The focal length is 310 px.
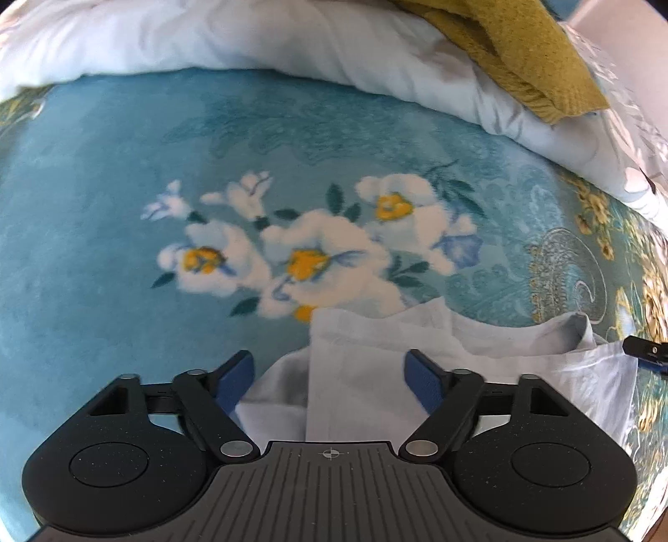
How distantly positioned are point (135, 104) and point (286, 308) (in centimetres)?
21.3

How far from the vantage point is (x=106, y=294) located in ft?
0.520

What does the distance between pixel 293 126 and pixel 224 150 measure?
55 millimetres

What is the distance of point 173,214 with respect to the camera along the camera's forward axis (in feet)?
0.591

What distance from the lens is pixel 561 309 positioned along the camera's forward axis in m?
0.227

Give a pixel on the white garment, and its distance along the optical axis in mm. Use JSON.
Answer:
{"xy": [369, 375], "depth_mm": 150}

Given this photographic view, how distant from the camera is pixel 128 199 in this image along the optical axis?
6.88 inches

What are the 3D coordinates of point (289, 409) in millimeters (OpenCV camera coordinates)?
(-20, 61, 143)

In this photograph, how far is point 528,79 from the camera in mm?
178

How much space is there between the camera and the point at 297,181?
0.203 meters

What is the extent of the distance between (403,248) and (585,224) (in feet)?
0.861

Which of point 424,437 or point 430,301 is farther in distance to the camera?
point 430,301

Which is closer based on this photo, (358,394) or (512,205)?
(358,394)

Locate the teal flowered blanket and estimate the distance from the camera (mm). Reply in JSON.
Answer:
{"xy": [104, 208], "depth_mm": 169}

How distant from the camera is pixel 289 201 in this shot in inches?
7.80

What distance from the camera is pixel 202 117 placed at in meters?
0.200

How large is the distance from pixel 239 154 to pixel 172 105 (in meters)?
0.082

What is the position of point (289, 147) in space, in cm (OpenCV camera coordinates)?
(-3.0, -9.9, 20.9)

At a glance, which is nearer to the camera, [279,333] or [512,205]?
[279,333]
